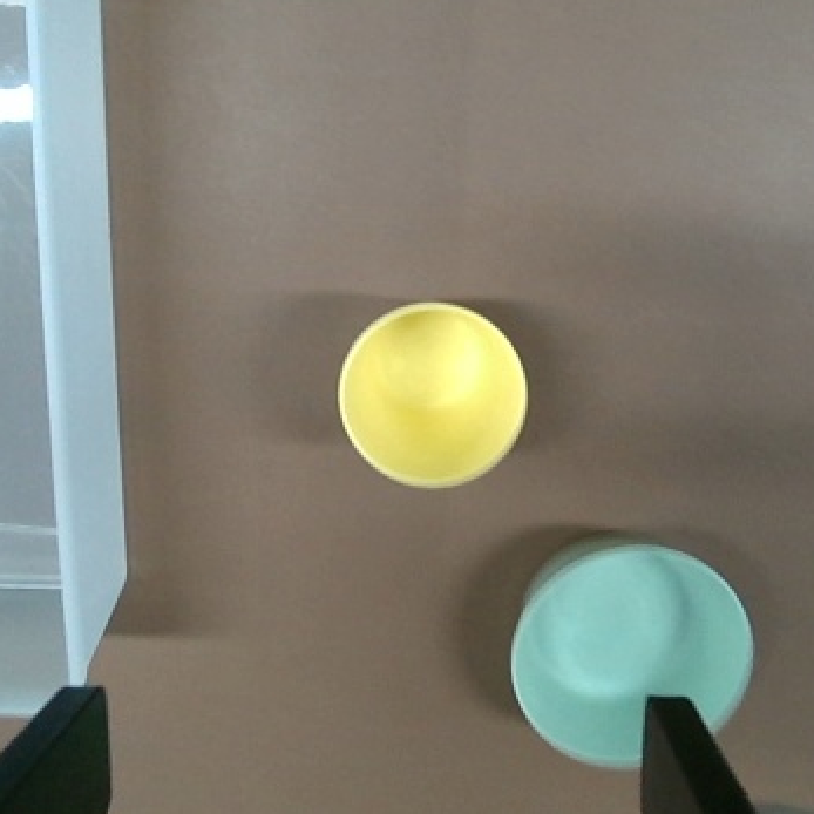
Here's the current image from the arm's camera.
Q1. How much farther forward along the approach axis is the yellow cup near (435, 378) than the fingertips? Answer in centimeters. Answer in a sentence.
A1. The approach-axis offset between the TCP and the yellow cup near (435, 378) is 29.0 cm.

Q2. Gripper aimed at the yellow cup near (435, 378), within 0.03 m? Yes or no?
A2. No

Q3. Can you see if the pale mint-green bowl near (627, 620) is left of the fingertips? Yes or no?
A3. No

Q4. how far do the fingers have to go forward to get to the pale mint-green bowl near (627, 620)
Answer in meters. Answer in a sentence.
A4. The along-axis distance from the fingertips to the pale mint-green bowl near (627, 620) works out to 0.317 m.

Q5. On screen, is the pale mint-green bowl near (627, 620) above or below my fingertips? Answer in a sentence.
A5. In the picture, the pale mint-green bowl near (627, 620) is above the fingertips.

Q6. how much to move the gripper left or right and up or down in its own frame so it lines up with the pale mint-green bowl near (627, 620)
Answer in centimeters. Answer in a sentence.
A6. In the gripper frame, pointing the fingers straight at the pale mint-green bowl near (627, 620) calls for a shift of 11.3 cm to the right and 8.3 cm down.

